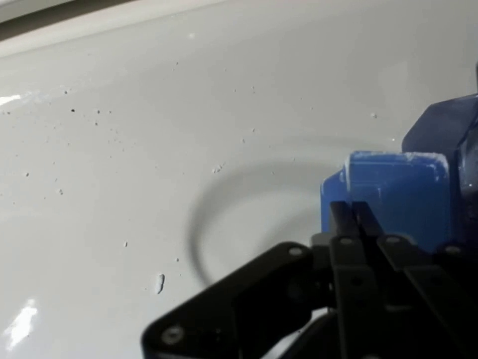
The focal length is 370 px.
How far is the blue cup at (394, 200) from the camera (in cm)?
17.9
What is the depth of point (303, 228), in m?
0.250
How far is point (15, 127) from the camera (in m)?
0.200
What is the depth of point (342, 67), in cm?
23.4
